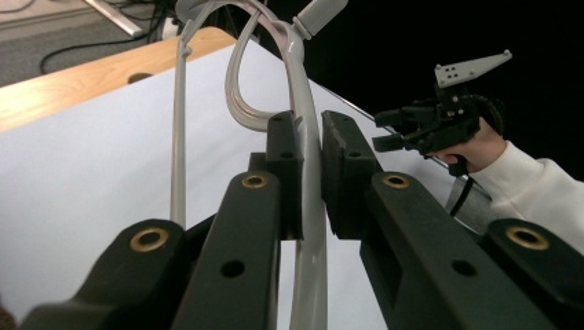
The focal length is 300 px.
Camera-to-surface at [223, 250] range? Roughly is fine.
2 inches.
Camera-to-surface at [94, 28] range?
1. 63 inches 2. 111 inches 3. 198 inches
1
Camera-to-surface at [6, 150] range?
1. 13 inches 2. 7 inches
1
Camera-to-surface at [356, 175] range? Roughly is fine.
3 inches.
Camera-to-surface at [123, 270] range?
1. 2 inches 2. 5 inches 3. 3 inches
1
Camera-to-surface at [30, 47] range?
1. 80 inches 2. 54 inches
2
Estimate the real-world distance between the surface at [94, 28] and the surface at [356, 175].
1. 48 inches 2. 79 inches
2
